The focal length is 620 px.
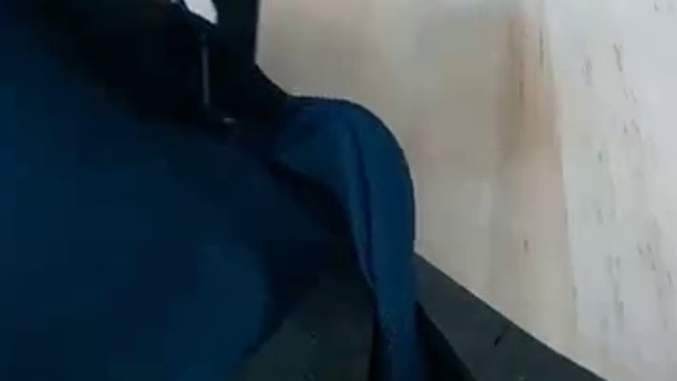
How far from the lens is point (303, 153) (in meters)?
0.12

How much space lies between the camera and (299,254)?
0.12 meters

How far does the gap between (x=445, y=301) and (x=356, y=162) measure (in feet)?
0.11

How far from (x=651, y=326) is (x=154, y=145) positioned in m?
0.10

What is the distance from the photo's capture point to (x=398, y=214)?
99 millimetres

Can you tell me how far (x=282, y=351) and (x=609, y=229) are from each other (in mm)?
78

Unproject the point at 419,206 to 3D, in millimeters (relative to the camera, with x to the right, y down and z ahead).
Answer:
(17, 3, 129)

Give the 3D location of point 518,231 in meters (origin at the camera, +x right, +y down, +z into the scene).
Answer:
(0.035, 0.008, 0.122)

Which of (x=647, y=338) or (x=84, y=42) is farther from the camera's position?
(x=84, y=42)

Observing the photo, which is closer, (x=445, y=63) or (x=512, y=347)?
(x=512, y=347)

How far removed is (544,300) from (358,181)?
0.134 feet

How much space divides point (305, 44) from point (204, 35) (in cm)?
3.6

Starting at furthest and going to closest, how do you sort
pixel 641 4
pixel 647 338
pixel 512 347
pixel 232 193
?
pixel 641 4
pixel 232 193
pixel 647 338
pixel 512 347

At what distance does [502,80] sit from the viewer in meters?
0.14

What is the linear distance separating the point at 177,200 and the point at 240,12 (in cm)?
4.2

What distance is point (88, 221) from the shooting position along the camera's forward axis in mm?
124

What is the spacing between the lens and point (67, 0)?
0.14m

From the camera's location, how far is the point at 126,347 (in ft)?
0.38

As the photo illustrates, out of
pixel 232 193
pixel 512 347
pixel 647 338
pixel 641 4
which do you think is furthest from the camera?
pixel 641 4

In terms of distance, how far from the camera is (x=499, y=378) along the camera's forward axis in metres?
0.06

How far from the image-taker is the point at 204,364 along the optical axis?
116 millimetres

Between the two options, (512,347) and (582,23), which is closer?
(512,347)

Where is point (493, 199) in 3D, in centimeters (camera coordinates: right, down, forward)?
(3.2, 0.2, 12.7)
